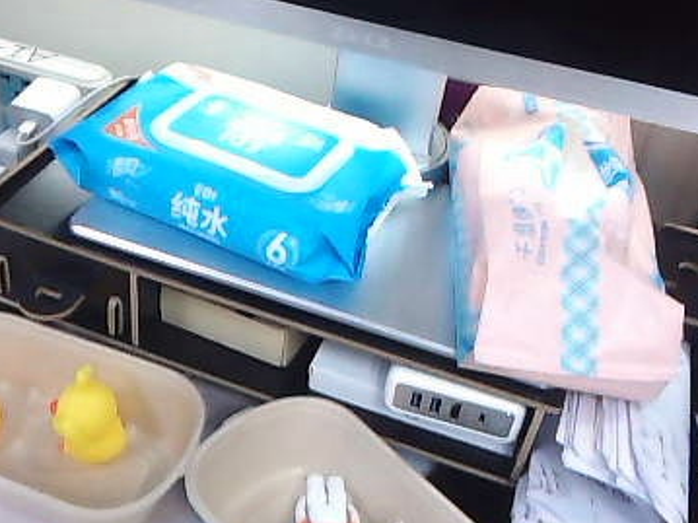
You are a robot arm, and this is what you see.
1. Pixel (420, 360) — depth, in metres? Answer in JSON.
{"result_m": 0.489}
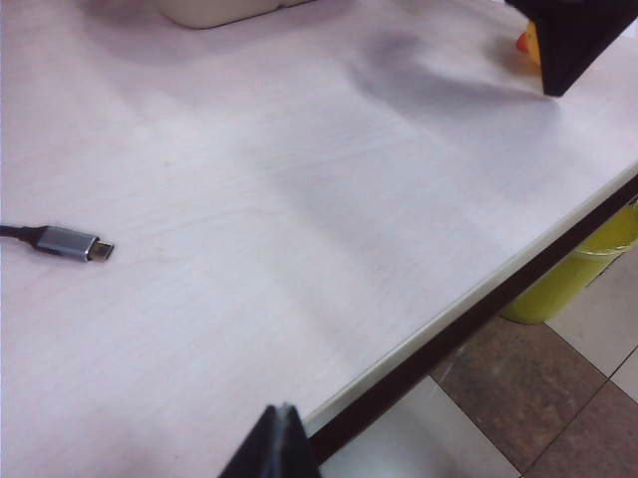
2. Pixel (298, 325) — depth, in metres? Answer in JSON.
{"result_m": 0.174}
